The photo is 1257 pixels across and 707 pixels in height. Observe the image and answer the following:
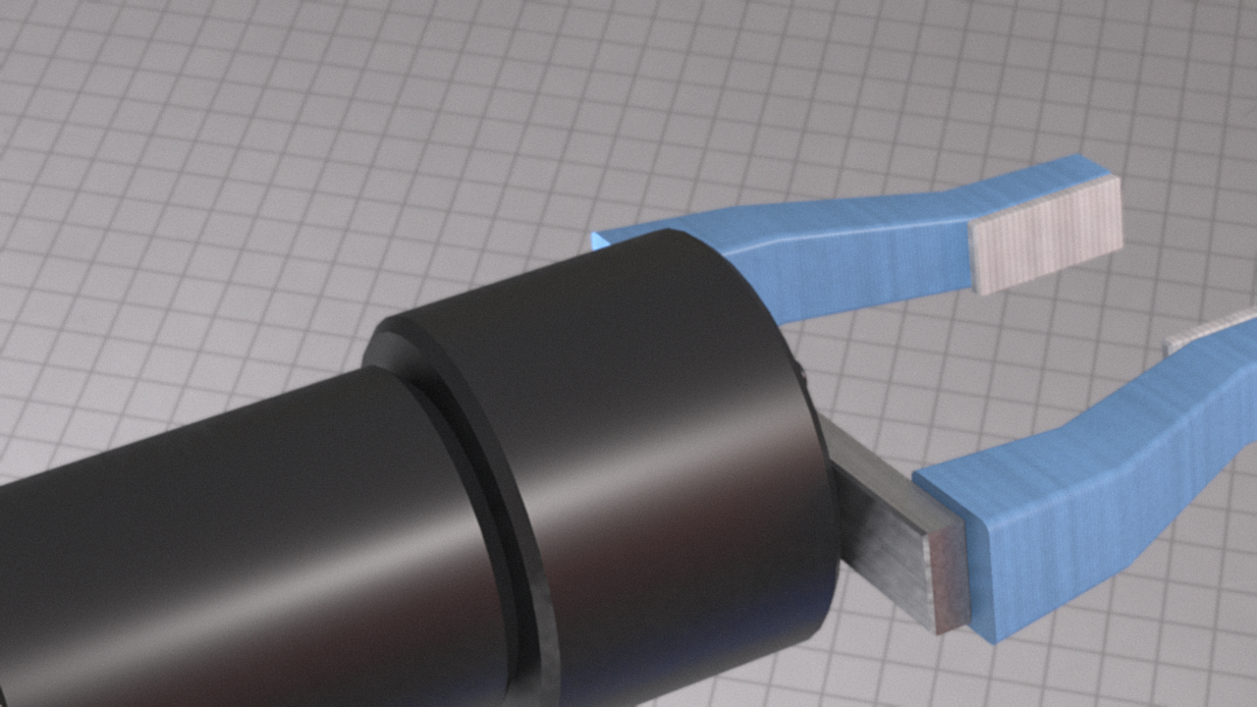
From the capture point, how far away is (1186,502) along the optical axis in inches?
15.70

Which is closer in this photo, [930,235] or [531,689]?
[531,689]

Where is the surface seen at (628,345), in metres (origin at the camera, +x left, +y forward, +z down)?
(0.000, 0.387, -0.001)

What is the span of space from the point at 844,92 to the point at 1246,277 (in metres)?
0.147

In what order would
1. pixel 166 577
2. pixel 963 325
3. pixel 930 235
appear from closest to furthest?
pixel 166 577 < pixel 930 235 < pixel 963 325

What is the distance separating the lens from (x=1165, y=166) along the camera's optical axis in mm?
1001

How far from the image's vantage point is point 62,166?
1007mm

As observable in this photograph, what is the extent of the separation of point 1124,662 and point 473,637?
0.514 meters

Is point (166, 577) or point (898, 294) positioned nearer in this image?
point (166, 577)

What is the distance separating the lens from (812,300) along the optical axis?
0.458 m

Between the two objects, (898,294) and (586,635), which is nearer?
(586,635)

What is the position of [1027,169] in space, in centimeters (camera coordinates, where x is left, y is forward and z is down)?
(-5.9, 46.7, -2.7)

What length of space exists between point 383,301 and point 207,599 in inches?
23.62

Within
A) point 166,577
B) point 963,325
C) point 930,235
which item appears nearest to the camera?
point 166,577

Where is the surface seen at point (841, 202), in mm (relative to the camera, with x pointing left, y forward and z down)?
(-31, 462, -22)

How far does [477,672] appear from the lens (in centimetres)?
38.3

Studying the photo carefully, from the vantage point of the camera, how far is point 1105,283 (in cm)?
96.6

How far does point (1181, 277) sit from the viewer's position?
96.7cm

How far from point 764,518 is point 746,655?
0.93 inches

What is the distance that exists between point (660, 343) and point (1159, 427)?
0.063 meters

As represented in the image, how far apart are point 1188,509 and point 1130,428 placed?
0.522 metres

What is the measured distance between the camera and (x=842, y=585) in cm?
88.6

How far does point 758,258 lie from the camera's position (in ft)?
1.484
